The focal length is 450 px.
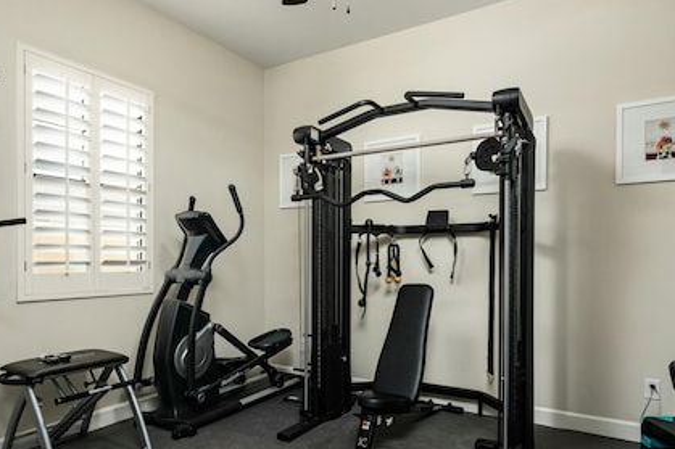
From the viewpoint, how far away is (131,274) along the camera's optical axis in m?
3.31

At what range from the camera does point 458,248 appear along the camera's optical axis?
3472 millimetres

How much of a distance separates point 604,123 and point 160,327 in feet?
10.8

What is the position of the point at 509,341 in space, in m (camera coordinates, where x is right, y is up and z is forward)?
(0.94, -0.65, 2.41)

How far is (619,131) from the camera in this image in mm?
2973

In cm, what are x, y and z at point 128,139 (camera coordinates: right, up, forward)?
(-152, 61, 336)

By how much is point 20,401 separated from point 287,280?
234 cm

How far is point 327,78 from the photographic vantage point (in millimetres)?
4311

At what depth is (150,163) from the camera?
138 inches

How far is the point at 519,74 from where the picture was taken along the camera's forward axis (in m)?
3.36

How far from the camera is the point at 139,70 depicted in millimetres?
3508

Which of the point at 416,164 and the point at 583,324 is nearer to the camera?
the point at 583,324

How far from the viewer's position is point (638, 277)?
2.86 m

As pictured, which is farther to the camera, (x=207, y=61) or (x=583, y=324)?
(x=207, y=61)

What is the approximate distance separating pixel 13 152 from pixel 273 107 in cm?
242

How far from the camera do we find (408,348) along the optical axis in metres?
2.89

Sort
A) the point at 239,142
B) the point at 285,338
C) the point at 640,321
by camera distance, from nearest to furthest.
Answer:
1. the point at 640,321
2. the point at 285,338
3. the point at 239,142

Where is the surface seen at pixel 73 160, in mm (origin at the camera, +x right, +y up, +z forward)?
(-1718, 407, 3005)

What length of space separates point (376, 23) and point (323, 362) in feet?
8.91

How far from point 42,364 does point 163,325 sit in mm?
779

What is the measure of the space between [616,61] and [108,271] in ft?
12.1

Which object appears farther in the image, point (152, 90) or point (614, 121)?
point (152, 90)

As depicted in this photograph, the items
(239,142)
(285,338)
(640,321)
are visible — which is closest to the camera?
(640,321)
